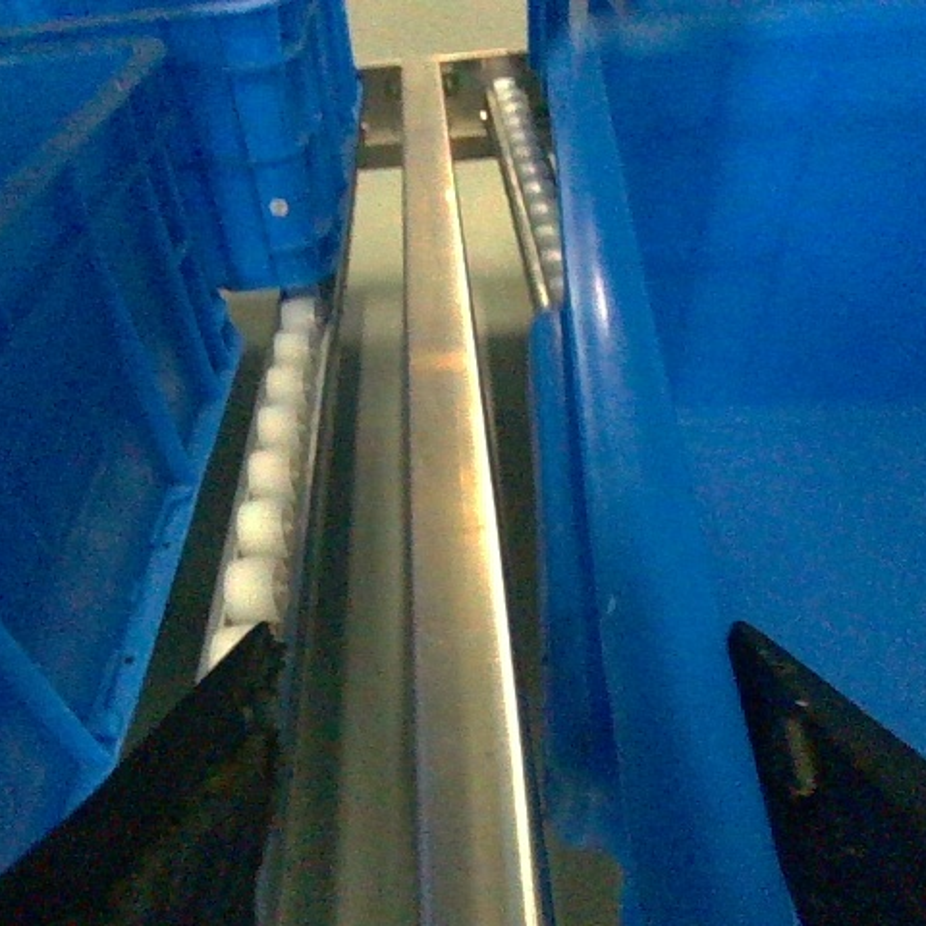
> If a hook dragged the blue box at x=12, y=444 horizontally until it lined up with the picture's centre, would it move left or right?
right
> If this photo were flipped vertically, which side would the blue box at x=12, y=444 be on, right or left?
left
